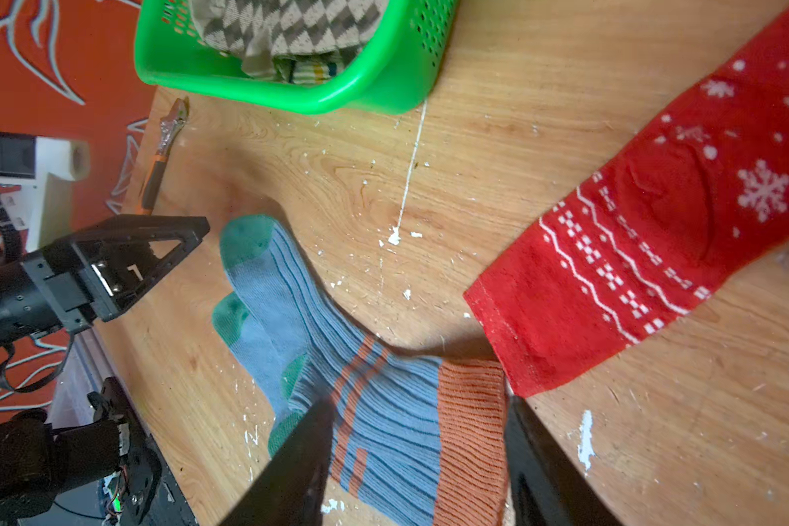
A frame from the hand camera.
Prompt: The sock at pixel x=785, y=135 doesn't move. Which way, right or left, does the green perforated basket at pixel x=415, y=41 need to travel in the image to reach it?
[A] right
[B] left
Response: A

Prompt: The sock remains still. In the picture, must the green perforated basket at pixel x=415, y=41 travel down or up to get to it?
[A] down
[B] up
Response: A

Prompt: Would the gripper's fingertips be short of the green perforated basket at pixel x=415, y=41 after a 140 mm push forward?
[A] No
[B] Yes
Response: B

